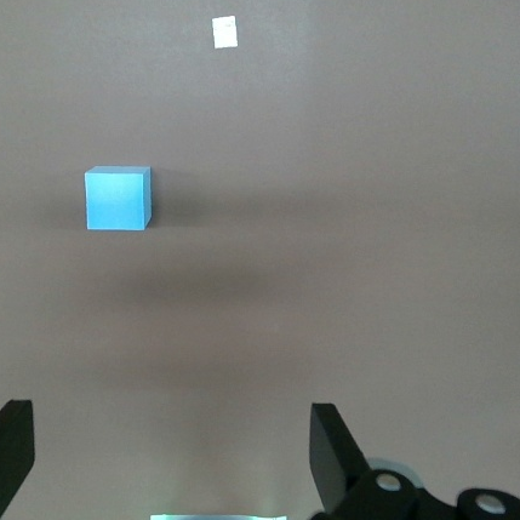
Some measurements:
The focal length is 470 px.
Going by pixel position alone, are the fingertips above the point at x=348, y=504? Yes.
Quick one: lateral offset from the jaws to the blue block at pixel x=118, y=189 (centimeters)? Close to 7.8 centimetres to the left.
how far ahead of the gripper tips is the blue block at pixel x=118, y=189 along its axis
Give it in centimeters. The blue block at pixel x=118, y=189: 32.6 centimetres.
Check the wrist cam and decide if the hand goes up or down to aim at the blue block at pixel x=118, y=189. Up, in the camera frame.
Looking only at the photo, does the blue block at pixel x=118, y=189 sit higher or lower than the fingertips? In the photo, the blue block at pixel x=118, y=189 appears higher than the fingertips.
